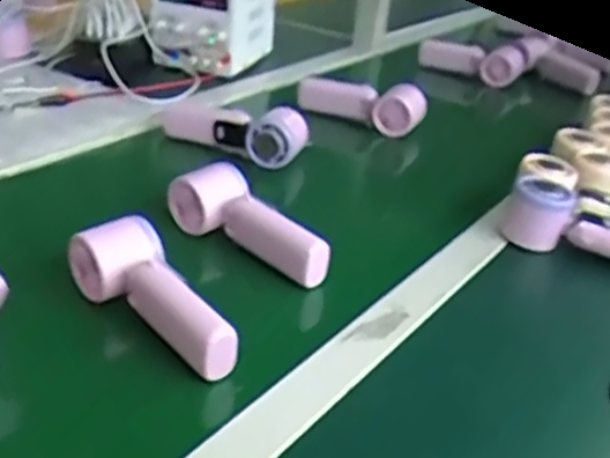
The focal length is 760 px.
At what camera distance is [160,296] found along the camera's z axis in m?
0.539

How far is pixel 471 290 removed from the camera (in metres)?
0.731

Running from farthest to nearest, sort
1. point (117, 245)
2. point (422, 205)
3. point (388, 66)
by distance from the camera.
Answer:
point (388, 66) → point (422, 205) → point (117, 245)

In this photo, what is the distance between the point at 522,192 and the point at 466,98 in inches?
28.08

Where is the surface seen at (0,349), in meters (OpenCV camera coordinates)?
(-0.237, 0.094, 0.592)

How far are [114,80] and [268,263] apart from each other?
47.6 cm

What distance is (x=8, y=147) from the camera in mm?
825

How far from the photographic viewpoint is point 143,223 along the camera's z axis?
1.939 feet

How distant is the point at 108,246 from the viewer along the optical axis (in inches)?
22.29

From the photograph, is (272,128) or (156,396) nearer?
(156,396)

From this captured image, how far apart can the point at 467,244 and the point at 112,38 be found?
58.3 centimetres

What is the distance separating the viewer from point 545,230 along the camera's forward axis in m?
0.737

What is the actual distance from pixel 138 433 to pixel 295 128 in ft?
1.398

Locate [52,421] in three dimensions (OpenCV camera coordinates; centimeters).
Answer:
(-18.2, 13.8, 54.7)

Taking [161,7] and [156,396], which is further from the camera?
[161,7]

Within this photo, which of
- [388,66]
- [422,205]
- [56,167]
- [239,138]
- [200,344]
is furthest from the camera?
[388,66]

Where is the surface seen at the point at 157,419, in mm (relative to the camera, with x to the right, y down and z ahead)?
(-104, 134, 538)

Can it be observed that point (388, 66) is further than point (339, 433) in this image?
Yes

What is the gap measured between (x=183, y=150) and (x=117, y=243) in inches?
13.09

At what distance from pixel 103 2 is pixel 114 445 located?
701mm

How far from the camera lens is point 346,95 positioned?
105.8 cm

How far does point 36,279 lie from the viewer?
2.109 feet

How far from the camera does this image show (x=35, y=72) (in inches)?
41.55
